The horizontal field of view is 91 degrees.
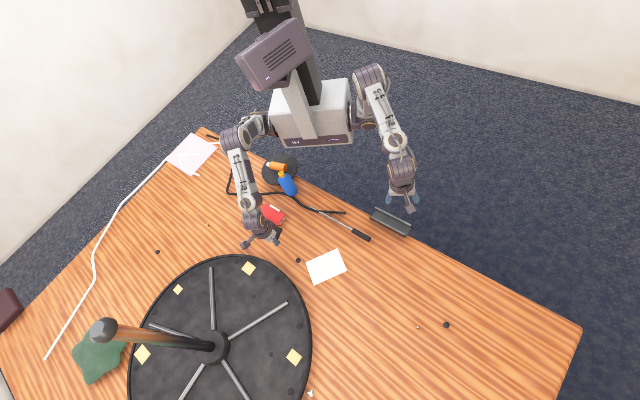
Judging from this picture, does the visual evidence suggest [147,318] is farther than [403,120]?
No

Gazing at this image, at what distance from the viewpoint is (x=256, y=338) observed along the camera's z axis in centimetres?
113.9

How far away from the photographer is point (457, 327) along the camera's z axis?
1.03m

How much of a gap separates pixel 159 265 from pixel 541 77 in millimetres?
2721

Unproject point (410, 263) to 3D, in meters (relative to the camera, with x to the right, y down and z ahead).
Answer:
(0.333, 0.234, 1.165)

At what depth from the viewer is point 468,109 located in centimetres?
233.3

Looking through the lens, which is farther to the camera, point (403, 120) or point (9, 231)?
point (9, 231)

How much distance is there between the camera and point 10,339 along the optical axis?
1.42m

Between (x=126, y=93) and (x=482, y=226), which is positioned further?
(x=126, y=93)

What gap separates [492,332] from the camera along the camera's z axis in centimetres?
100.2

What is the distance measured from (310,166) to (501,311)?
5.471 feet

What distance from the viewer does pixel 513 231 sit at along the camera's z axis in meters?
1.85

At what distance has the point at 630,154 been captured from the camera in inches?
74.78

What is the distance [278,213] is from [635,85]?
2339mm

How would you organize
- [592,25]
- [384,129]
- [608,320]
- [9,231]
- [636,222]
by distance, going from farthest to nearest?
1. [9,231]
2. [592,25]
3. [636,222]
4. [608,320]
5. [384,129]

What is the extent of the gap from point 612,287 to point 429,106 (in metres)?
1.56

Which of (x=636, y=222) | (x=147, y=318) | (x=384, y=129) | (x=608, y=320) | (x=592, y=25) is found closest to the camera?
(x=384, y=129)

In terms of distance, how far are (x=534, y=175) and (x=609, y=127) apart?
58.8 cm

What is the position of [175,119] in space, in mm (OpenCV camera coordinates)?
(-1411, -786, 3093)

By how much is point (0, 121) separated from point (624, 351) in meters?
4.04

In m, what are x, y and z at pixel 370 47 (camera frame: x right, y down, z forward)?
(0.466, -1.407, 2.923)

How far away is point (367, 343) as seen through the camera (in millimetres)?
1071

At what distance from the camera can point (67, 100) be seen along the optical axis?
256.9 cm
